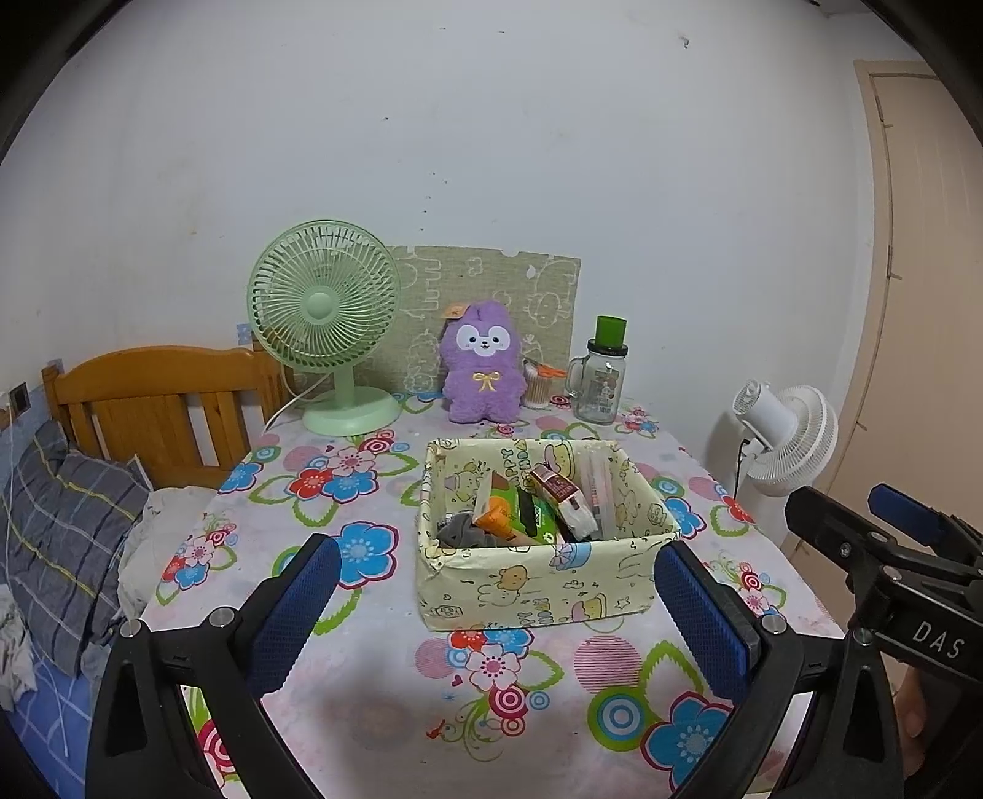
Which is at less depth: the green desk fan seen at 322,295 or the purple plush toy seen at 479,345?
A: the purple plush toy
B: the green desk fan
B
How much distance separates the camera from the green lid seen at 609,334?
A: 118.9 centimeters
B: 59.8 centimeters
B
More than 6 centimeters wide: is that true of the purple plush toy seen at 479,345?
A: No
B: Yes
B
